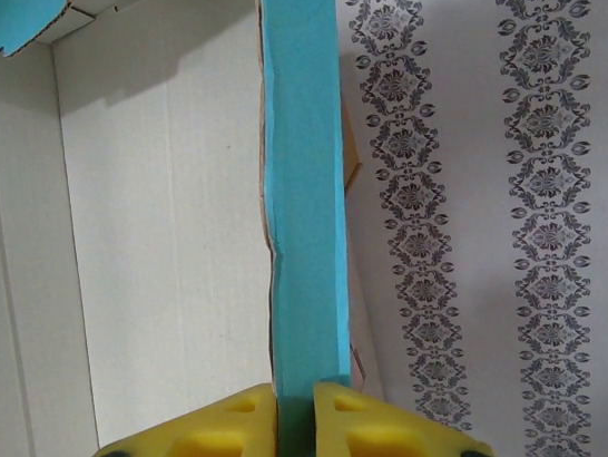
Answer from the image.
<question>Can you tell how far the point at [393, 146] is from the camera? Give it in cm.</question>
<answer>About 47.4 cm.</answer>
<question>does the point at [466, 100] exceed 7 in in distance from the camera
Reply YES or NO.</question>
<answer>YES.</answer>
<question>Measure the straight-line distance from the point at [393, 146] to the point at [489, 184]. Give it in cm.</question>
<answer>About 10.5 cm.</answer>
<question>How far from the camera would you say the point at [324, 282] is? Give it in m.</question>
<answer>About 0.091 m.</answer>
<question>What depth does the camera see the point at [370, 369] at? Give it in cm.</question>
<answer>About 54.0 cm.</answer>
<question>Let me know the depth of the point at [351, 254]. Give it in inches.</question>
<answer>About 20.9 in.</answer>
